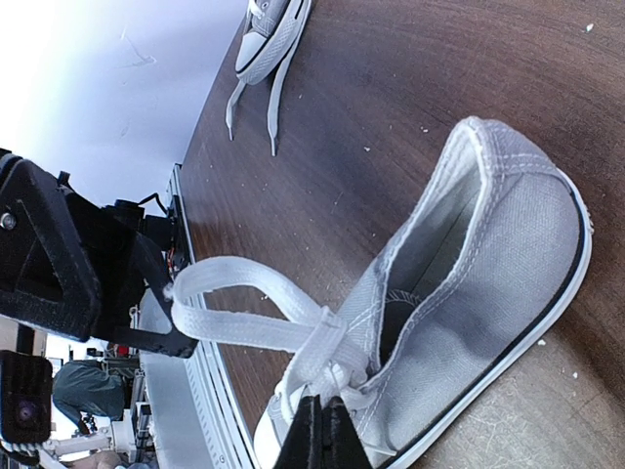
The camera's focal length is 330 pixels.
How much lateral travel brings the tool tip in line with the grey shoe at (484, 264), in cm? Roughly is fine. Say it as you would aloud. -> five centimetres right
